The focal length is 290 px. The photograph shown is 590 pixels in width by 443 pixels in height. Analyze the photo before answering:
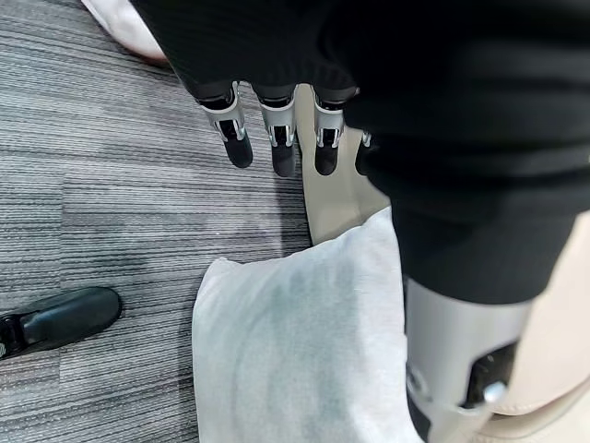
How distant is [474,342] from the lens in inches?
2.59

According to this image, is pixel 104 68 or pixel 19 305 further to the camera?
pixel 104 68

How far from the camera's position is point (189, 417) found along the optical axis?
0.483m

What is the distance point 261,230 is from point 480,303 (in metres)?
0.559

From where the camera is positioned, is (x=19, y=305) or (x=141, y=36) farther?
(x=141, y=36)

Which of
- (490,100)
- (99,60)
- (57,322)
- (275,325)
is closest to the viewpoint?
(490,100)

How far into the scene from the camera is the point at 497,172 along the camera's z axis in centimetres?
4.9

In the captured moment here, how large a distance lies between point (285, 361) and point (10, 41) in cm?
71.9

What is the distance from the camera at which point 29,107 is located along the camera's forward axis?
1.603 ft

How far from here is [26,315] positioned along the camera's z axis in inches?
16.10

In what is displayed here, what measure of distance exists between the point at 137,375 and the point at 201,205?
1.014 feet

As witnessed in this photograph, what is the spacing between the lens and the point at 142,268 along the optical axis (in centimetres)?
50.4

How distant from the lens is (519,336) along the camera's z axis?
65 millimetres

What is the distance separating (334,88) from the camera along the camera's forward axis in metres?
0.080

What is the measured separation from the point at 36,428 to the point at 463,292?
59.6 cm

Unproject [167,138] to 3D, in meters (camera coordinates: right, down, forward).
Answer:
(-0.265, -0.196, 0.572)

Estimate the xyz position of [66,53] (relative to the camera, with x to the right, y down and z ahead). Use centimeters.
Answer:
(-43.5, -34.1, 53.2)

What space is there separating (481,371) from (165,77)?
0.727 metres

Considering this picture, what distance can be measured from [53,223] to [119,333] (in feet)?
0.675

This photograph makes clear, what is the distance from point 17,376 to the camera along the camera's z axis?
1.347ft

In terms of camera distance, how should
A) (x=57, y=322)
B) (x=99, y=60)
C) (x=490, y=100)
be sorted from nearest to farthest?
(x=490, y=100) < (x=57, y=322) < (x=99, y=60)

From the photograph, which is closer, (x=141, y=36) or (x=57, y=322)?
(x=57, y=322)

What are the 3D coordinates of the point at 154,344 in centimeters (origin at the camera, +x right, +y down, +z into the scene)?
(-24.5, 17.7, 48.2)
